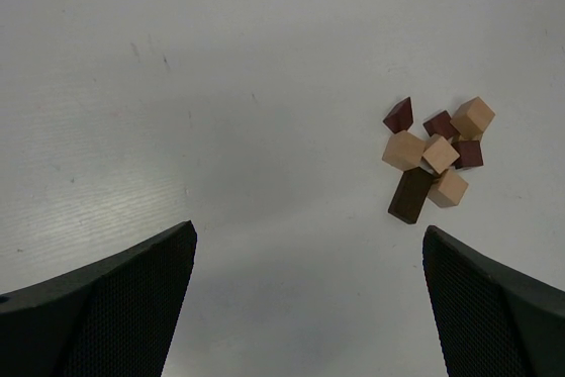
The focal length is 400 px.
Is the dark brown wood block at (416, 181) within a 60 cm straight-line reach from the fingertips of the gripper?
Options: No | Yes
Yes
In this wrist photo, which way must the tan cube at (475, 115) be shifted sideways to sit at the horizontal centre?
Options: right | left
left
Which way, up or down in the image, would the tan cube at (475, 115) have to slide to end up at the dark brown wood block at (416, 181)?
Options: down | up
down
Based on the image, should the gripper go right or left to steer clear of the dark reddish-brown block at (398, 120)?
Options: left | right
left
Is the light tan block at (405, 148) to the left or right of the gripper in the image?
Options: left | right
right
